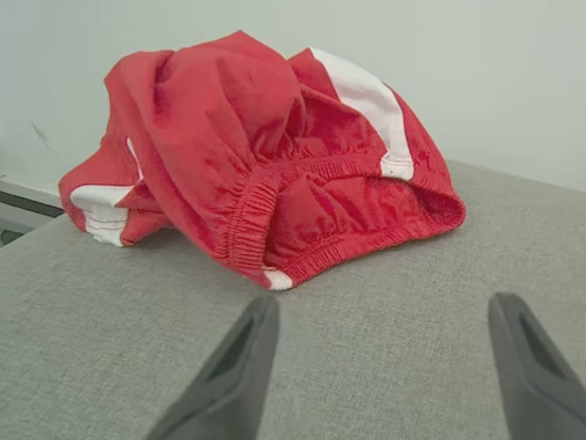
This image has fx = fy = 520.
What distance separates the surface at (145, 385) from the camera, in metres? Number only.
0.247
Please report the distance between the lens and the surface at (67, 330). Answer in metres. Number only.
0.280
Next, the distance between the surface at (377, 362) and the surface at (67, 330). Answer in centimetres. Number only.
16.3
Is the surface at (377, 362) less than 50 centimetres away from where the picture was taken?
yes
